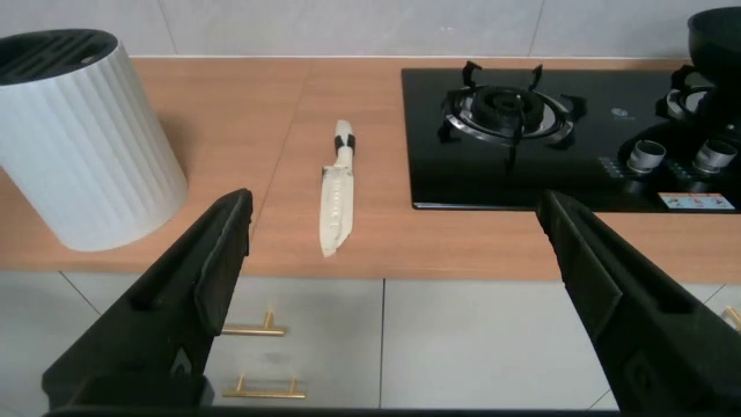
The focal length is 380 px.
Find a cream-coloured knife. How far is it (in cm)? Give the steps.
Position in the image: (336, 199)
Endpoints: (321, 187), (353, 189)
Span in the image = sqrt((353 - 321)**2 + (189 - 187)**2) = 32 px
Actual span ~ 4.2 cm
Depth = focal length * actual span / span in the image = 380 * 4.2 / 32 = 49.9 cm
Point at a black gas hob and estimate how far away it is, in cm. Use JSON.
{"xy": [556, 133], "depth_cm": 59.3}
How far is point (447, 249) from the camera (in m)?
0.430
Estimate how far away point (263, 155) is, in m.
0.564
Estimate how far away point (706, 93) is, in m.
0.675
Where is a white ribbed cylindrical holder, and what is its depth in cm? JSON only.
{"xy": [87, 133], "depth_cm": 35.6}
